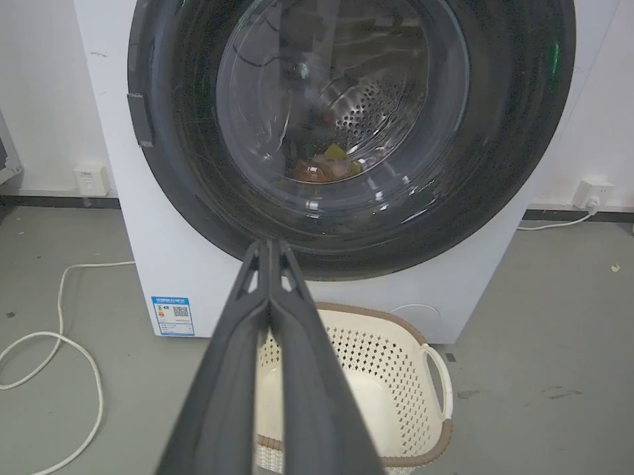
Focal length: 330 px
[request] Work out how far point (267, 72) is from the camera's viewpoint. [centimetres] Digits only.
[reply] 39.3
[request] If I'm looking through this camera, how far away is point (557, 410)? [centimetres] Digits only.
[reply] 63.1
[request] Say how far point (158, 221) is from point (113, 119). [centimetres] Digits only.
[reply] 15.7
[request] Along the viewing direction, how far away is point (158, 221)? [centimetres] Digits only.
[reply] 46.5
